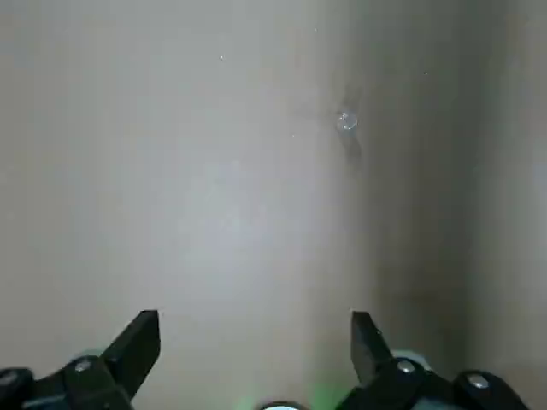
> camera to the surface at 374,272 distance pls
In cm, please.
62.0 centimeters
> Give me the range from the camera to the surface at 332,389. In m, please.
0.688 meters
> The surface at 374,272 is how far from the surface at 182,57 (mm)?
506 millimeters
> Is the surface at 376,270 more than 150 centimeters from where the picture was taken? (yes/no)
no
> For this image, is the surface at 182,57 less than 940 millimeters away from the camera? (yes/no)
yes
